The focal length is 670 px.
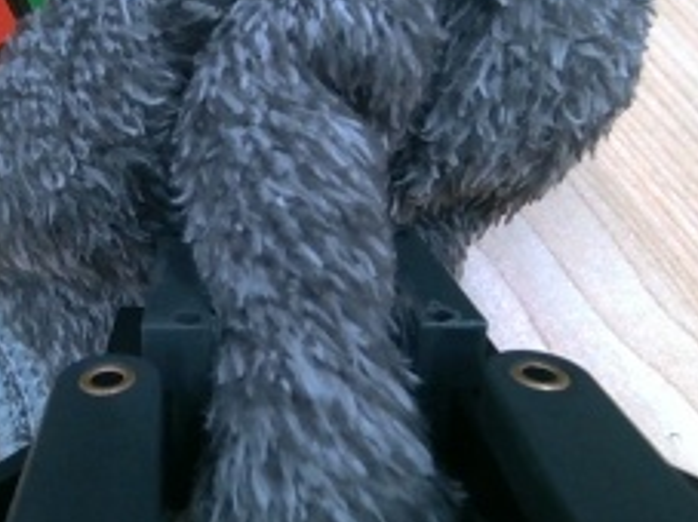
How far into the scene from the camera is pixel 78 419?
60 mm

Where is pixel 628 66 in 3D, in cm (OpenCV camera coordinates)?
(3.5, -2.5, 9.1)

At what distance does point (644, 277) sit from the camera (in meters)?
0.16

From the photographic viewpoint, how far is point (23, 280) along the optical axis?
3.49 inches

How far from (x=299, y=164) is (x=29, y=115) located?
3.8 cm

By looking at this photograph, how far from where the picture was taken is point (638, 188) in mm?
166

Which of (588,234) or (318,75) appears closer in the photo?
(318,75)

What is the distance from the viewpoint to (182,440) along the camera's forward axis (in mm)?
74

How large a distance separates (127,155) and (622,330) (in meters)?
0.11

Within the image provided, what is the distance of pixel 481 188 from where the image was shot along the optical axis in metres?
0.10

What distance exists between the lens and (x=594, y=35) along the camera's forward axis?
0.289ft

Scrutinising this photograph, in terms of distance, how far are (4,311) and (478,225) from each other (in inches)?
2.78

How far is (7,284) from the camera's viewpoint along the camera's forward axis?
89 millimetres

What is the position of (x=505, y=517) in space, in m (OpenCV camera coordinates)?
(0.015, 0.025, 0.070)

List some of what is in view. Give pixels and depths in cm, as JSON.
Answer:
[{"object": "fabric", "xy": [302, 161], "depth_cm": 7.7}]

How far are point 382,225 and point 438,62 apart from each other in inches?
0.94

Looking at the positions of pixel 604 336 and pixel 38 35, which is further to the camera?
pixel 604 336
